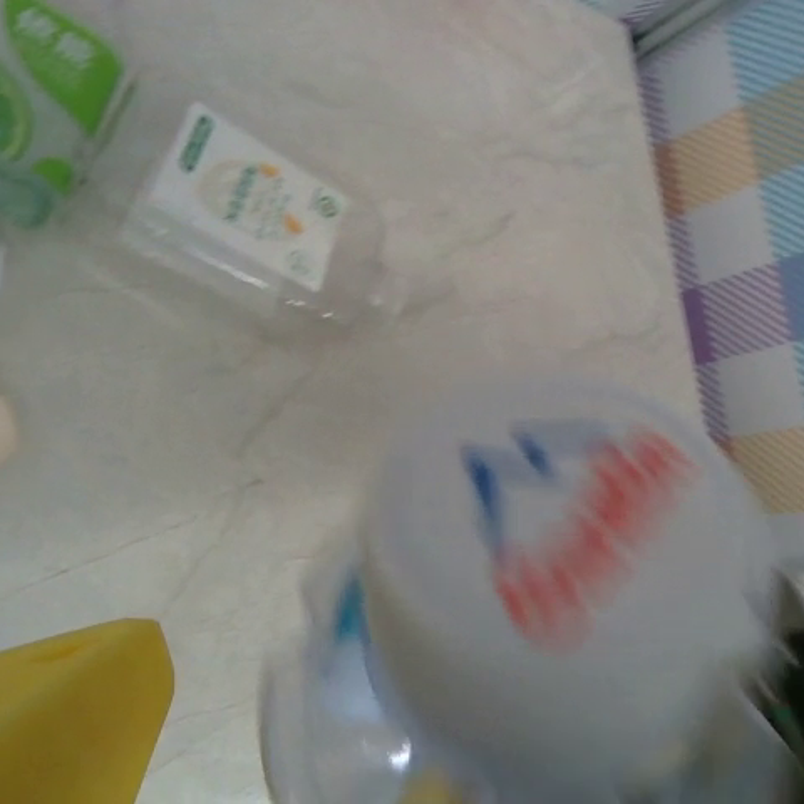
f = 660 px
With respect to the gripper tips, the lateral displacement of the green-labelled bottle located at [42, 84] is 7.1in to the left.
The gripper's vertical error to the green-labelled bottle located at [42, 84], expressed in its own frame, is 2.9in up.
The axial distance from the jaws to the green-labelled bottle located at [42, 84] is 8.8in.
